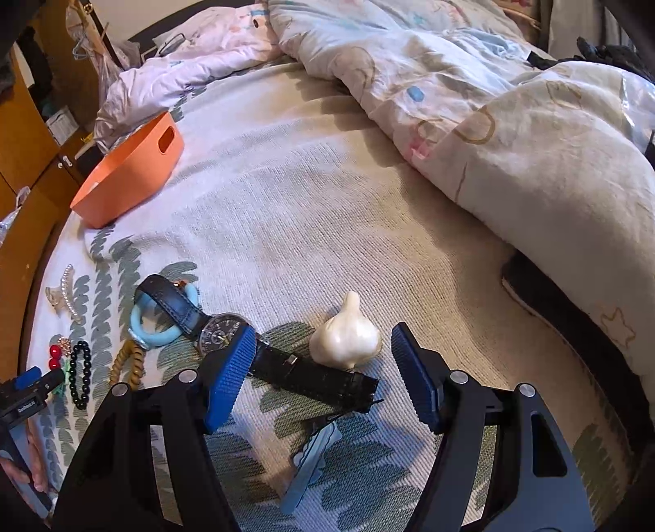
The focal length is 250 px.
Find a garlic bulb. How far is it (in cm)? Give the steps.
Location: (346, 333)
Edge pixels: (327, 320), (373, 358)
Size in the image = √((373 - 327)² + (358 - 320)²) = 60 px
True size ≈ 2.7 cm
Depth = focal length · true size / size in the image = 250 · 2.7 / 60 = 11.2 cm
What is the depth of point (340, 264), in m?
0.17
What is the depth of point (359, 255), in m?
0.17
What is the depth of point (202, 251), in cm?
20.0
